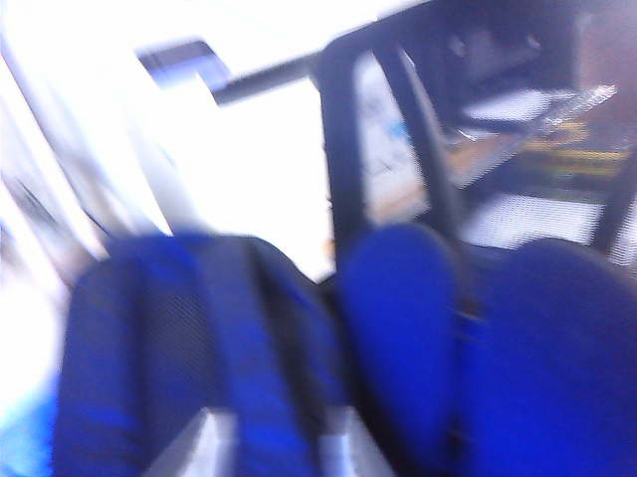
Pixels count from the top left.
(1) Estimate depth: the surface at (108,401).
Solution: 44.5 cm
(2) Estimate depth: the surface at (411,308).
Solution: 40.5 cm
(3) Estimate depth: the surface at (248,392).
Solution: 42.5 cm
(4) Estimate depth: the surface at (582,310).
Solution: 27.8 cm
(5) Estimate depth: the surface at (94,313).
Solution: 47.4 cm
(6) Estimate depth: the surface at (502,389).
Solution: 34.6 cm
